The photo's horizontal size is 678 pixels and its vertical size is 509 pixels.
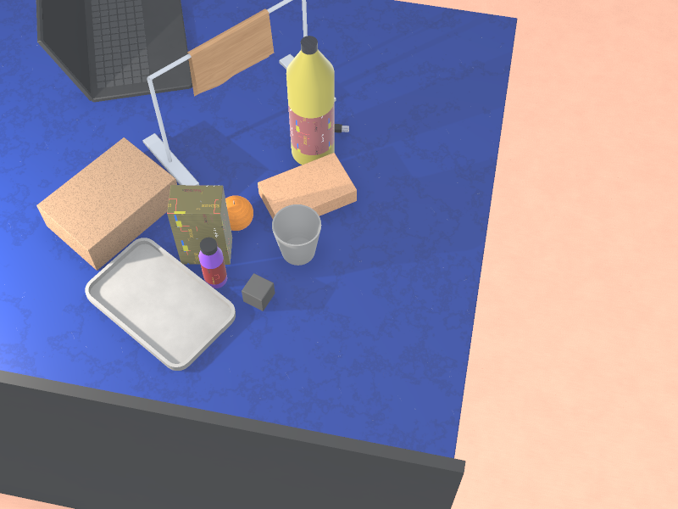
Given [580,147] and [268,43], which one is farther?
[580,147]

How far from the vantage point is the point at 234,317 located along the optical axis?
1.709 m

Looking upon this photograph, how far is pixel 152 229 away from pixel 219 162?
20.0 centimetres

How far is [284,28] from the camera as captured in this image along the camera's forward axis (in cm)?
208.7

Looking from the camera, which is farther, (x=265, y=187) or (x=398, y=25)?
(x=398, y=25)

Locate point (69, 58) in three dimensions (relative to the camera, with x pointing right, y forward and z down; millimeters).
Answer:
(-550, 1909, -400)

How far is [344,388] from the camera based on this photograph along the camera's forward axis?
1646mm

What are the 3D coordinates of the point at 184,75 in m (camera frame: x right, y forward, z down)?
(-0.330, 2.000, -0.383)

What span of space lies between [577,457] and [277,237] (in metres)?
1.023

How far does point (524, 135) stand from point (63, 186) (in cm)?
146.3

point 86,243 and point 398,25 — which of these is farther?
point 398,25

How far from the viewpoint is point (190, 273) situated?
174.7cm

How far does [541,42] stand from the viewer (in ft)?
9.649

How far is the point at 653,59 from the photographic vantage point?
2.905 meters

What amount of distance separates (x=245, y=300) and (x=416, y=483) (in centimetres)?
46.0

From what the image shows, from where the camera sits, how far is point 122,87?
198.2 cm

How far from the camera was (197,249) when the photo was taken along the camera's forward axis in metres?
1.728
